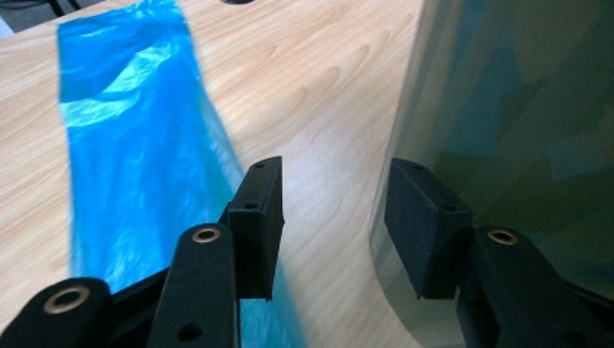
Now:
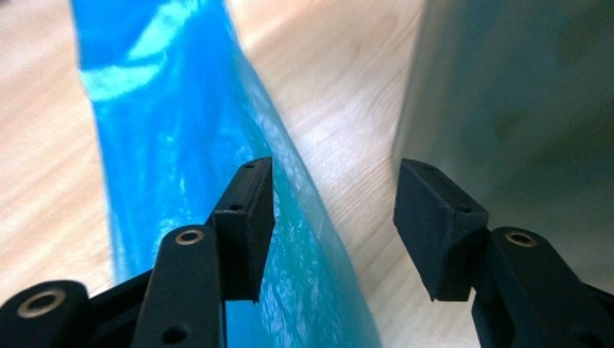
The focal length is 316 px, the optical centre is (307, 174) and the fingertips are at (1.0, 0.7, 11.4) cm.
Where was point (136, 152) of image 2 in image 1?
[105, 173]
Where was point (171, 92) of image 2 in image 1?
[140, 123]
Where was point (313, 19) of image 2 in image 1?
[269, 70]
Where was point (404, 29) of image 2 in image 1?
[346, 78]
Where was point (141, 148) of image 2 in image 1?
[109, 170]
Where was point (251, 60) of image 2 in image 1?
[212, 100]
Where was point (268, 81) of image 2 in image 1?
[226, 118]
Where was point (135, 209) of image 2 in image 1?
[99, 225]
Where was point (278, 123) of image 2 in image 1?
[230, 152]
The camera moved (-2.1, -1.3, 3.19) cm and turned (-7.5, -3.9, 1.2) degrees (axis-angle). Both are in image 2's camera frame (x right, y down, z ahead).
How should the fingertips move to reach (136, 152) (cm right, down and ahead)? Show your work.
Match in image 1: (105, 173)
Lens distortion: small
Without the rotation = (105, 173) rotated by (7.5, 3.9, -1.2) degrees = (132, 136)
Disparity in y = 136 − 152 = -16 px
Pixels from centre = 136 − 174 = -38 px
Depth = (focal length × move down − pixels from centre × move ahead) / disparity = (316 × (-1.3) − (-38) × 3.19) / (-16) = (-410.8 − (-121.22)) / (-16) = -289.58 / (-16) = 18.1 cm
Right of the camera = (x − centre x) × depth / focal length = (136 − 307) × 18.1 / 316 = -9.8 cm
Down from the camera = (y − centre y) × depth / focal length = (152 − 174) × 18.1 / 316 = -1.3 cm
From the fingertips = (right, down, depth) − fingertips = (-9.8, -1.3, 18.1) − (1.0, 0.7, 11.4) = (-10.8, -2.0, 6.7) cm
Between the fingers? no
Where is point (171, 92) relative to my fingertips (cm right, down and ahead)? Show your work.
Match in image 1: (140, 123)
Lens distortion: small
Without the rotation = (140, 123) rotated by (7.5, 3.9, -1.2) degrees = (161, 85)
Disparity in x = 161 − 171 = -10 px
Pixels from centre = 161 − 307 = -146 px
Depth = (focal length × move right − pixels from centre × move ahead) / disparity = (316 × (-2.1) − (-146) × 3.19) / (-10) = (-663.6 − (-465.74)) / (-10) = -197.86 / (-10) = 19.8 cm
Right of the camera = (x − centre x) × depth / focal length = (171 − 307) × 19.8 / 316 = -8.5 cm
Down from the camera = (y − centre y) × depth / focal length = (92 − 174) × 19.8 / 316 = -5.1 cm
From the fingertips = (right, down, depth) − fingertips = (-8.5, -5.1, 19.8) − (1.0, 0.7, 11.4) = (-9.5, -5.8, 8.4) cm
Between the fingers? no
